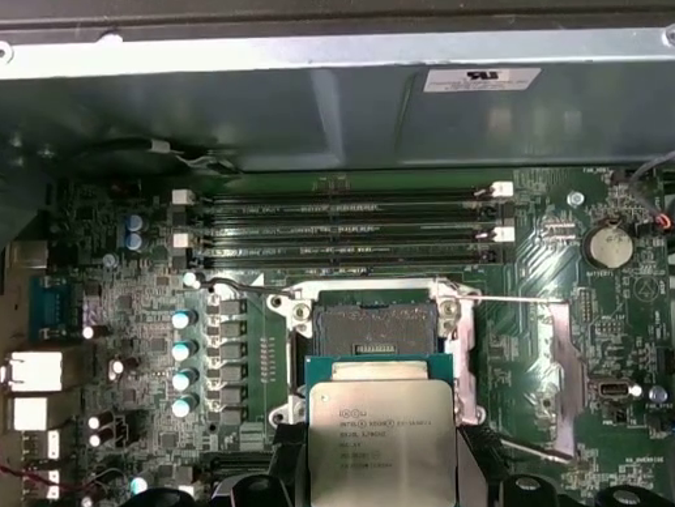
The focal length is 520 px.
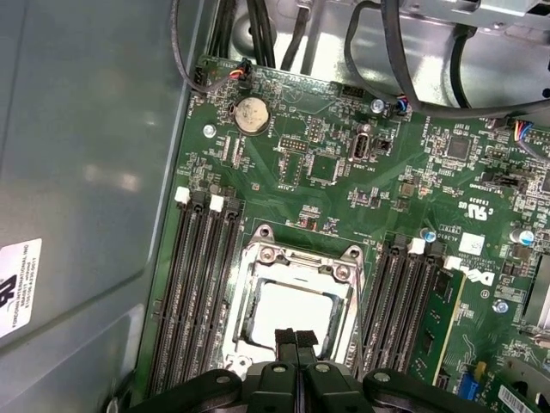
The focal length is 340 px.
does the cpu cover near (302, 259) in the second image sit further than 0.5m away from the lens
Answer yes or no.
No.
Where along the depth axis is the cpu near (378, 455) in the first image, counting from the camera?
It's 0.143m away.
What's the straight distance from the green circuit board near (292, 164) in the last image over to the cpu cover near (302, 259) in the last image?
About 0.057m.
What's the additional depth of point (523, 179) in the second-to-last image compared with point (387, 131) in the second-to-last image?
Estimated 0.059m.
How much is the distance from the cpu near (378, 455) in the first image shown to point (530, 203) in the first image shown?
I'd say 0.156m.
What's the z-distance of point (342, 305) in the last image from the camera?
That's 0.205m.
